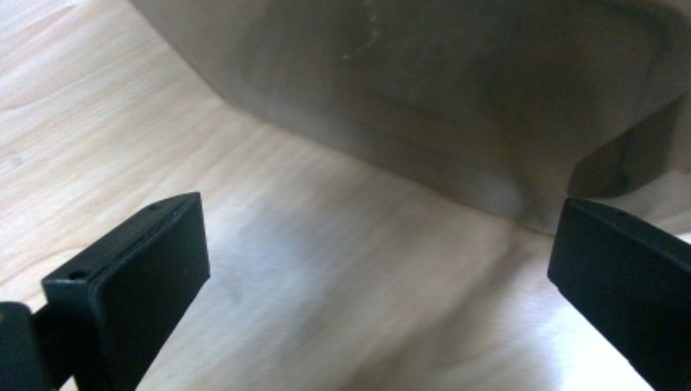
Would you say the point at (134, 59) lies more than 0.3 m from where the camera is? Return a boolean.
false
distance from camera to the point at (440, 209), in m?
0.137 m
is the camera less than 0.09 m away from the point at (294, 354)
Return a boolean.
false
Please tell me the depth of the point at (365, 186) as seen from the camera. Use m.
0.144 m
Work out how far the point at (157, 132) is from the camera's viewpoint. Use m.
0.171 m
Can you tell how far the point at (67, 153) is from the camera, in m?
0.175 m
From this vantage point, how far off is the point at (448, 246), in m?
0.131 m
